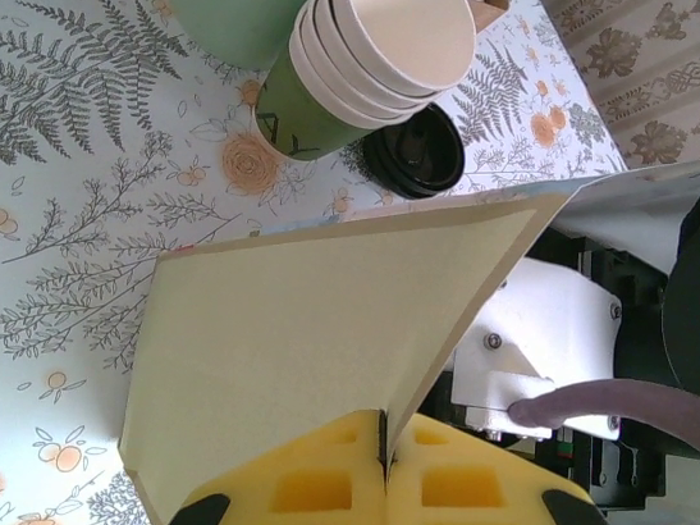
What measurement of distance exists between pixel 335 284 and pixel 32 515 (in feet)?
0.79

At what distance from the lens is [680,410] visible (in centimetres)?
7.6

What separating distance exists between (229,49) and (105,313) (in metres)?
0.20

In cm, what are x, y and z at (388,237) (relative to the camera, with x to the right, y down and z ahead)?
(0.9, -0.6, 12.2)

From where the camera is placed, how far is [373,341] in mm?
115

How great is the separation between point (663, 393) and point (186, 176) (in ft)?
1.03

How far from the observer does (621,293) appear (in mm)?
199

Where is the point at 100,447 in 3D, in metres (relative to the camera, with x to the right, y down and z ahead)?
(-0.139, 0.103, 0.284)

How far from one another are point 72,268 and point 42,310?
2.7 centimetres

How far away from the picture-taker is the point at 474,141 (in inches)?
19.57

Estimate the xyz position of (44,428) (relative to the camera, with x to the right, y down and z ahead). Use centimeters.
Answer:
(-16.3, 8.8, 27.3)

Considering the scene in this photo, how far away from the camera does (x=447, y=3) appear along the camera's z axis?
27.8 cm

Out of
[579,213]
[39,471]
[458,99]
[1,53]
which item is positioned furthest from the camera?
[458,99]

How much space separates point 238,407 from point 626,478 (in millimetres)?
145

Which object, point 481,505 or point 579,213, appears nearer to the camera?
point 481,505

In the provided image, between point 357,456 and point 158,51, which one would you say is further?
point 158,51

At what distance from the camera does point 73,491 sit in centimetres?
27.5

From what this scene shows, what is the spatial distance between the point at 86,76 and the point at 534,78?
1.551ft

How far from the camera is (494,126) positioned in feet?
1.70

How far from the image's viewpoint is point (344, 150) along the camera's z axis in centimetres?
41.0

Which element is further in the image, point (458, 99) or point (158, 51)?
point (458, 99)

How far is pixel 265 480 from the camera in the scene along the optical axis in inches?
2.70

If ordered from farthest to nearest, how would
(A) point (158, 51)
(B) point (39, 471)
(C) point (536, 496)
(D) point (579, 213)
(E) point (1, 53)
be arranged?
(A) point (158, 51) → (E) point (1, 53) → (B) point (39, 471) → (D) point (579, 213) → (C) point (536, 496)
